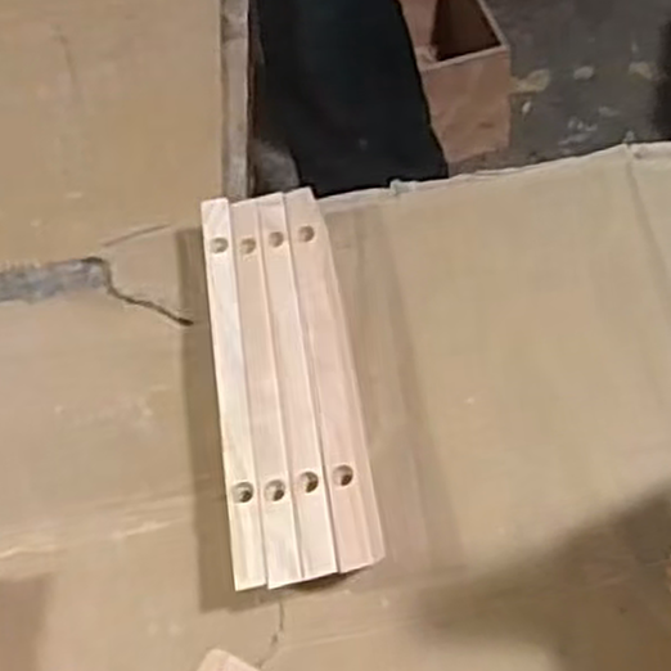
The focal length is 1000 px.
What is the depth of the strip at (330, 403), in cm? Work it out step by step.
Endpoints: (299, 188), (362, 567)
True size ≈ 25.7 cm
Apparent size = √((362 − 299)² + (567 − 188)²) = 384 px
Distance = focal length × true size ÷ apparent size = 1000 × 25.7 ÷ 384 = 66.9 cm
